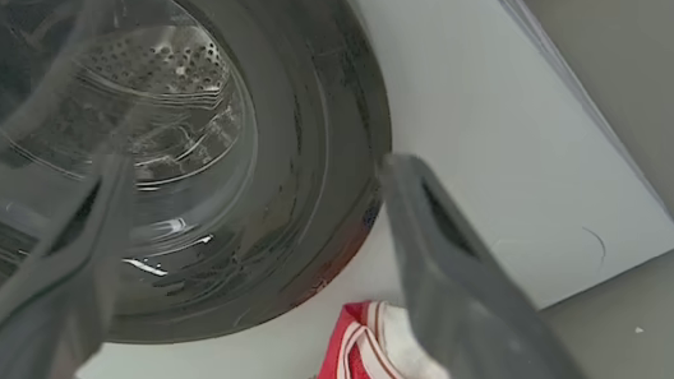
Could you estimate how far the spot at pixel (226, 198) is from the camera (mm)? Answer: 555 millimetres
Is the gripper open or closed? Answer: Open
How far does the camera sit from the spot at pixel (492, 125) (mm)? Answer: 509 millimetres
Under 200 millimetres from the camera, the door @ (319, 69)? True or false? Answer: false
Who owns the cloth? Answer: Can't tell from the photo
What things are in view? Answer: Washing machine, red and white cloth, gripper fingers
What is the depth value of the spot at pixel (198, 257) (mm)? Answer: 564 millimetres
